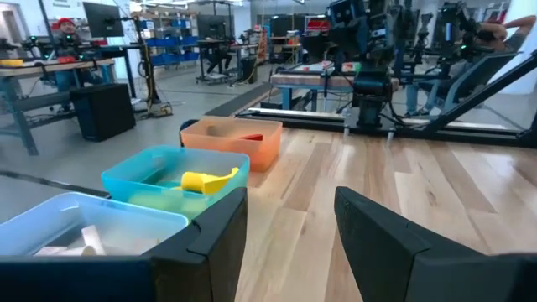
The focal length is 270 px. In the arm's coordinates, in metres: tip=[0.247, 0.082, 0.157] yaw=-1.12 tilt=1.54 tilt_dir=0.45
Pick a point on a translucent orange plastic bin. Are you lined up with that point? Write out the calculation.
Translucent orange plastic bin: at (204, 137)
Spot straight below the gripper: below the picture
Error right in the picture ~ -0.136 m
Error up in the picture ~ 0.394 m
Picture right, in the arm's axes = (cos(yaw), sin(yaw)) = (cos(-1.12), sin(-1.12)) = (0.436, -0.900)
Picture up, in the arm's axes = (-sin(yaw), cos(yaw)) = (0.900, 0.436)
Move = error right * picture right + error up * picture up = -0.136 * (0.436, -0.900) + 0.394 * (0.900, 0.436) = (0.295, 0.294) m
Target = tip + move = (0.247, 0.082) + (0.295, 0.294) = (0.542, 0.376) m
Length of the move = sqrt(0.295**2 + 0.294**2) = 0.416 m
Lined up (within 0.02 m)? 0.416 >= 0.02, so no
